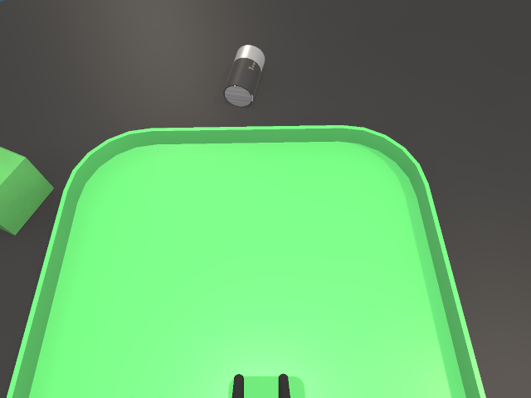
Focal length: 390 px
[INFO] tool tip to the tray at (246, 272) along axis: 127 millimeters.
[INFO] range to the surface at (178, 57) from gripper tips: 321 millimeters.
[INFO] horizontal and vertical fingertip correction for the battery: Left by 13 millimeters, up by 134 millimeters.
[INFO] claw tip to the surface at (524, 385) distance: 188 millimeters.
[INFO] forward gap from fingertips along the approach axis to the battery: 213 millimeters.
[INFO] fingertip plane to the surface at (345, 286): 120 millimeters.
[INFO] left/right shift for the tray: Left by 9 millimeters.
